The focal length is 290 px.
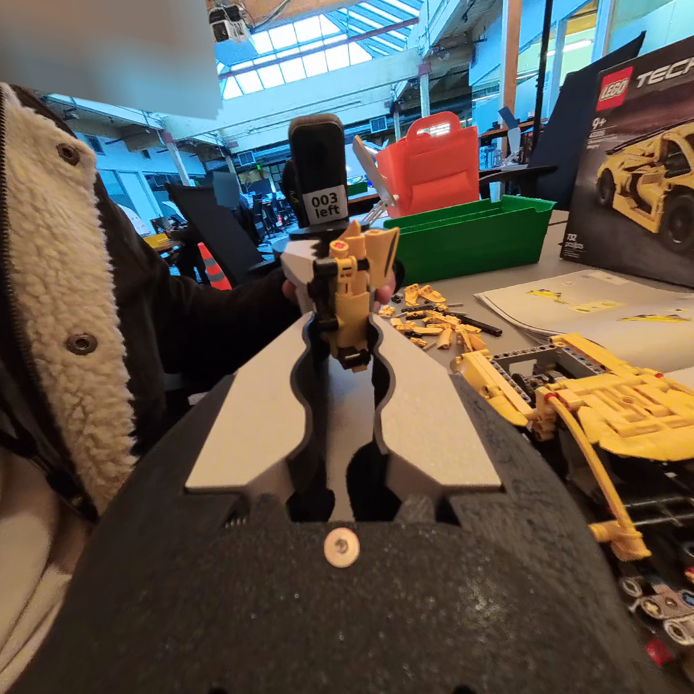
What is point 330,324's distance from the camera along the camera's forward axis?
4.88 inches

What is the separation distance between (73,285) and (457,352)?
1.153 ft

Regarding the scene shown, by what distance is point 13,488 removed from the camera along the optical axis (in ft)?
0.630

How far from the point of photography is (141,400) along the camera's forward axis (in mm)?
269

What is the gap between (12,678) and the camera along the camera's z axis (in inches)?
6.56

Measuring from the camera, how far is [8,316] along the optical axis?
0.159 metres

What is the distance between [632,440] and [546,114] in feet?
21.787

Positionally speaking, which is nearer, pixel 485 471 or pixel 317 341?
pixel 485 471

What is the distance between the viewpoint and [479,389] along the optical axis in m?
0.232

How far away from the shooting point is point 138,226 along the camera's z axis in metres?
3.325

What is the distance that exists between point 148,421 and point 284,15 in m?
5.832

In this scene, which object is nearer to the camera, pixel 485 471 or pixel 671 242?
pixel 485 471

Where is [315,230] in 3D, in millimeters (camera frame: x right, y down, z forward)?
(-27, -101, 251)

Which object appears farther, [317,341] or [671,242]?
[671,242]

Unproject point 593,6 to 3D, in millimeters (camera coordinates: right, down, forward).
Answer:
(3569, -4935, 4218)

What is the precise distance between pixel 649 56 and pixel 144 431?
2.341 ft

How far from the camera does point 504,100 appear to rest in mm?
4255

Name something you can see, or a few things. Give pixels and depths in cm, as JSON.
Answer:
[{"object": "product box", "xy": [638, 169], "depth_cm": 39.0}, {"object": "green plastic bin", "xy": [469, 232], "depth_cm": 51.6}]
